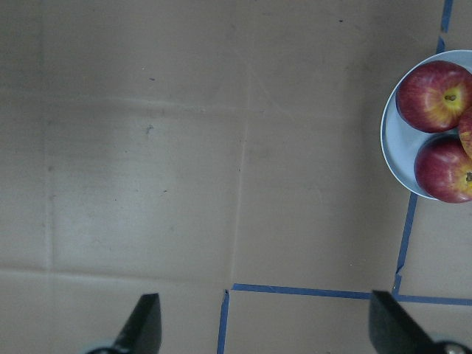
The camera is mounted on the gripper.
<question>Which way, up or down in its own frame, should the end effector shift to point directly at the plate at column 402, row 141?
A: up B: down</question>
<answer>A</answer>
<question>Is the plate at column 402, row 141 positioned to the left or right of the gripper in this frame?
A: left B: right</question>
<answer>B</answer>
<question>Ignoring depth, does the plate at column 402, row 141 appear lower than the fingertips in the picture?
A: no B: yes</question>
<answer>A</answer>
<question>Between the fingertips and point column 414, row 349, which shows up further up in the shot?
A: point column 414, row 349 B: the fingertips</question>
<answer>B</answer>
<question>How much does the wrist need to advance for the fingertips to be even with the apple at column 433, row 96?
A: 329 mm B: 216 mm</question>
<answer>B</answer>
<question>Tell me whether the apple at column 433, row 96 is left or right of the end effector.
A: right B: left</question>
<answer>A</answer>
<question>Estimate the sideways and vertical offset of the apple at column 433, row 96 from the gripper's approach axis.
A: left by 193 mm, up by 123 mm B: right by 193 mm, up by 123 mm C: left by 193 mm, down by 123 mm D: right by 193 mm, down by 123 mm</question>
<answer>B</answer>
